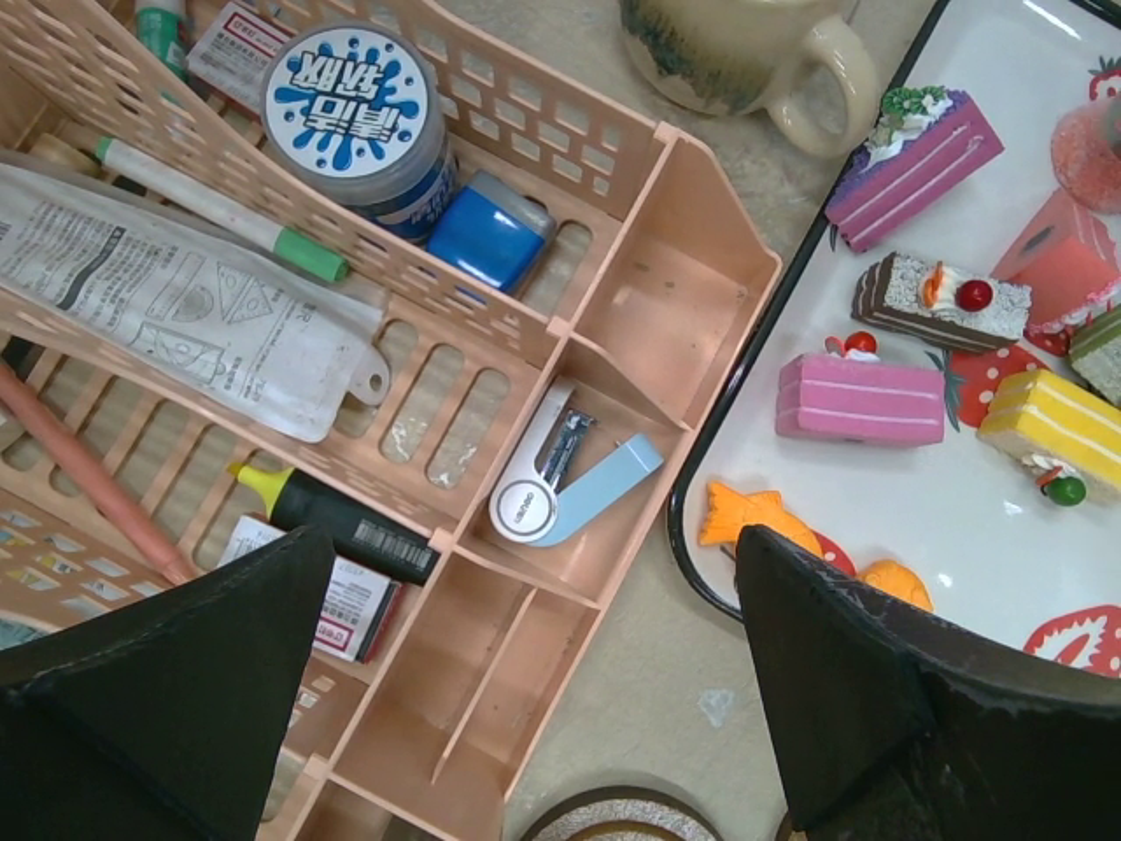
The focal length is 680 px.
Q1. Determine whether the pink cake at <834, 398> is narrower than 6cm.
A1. Yes

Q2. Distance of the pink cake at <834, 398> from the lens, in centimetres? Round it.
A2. 29cm

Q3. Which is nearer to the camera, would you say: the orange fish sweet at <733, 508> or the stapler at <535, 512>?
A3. The stapler

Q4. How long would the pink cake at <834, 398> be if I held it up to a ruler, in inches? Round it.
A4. 3in

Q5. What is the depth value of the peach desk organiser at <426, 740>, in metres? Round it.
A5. 0.27m

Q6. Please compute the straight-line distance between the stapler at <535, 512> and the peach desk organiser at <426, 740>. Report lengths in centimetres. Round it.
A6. 10cm

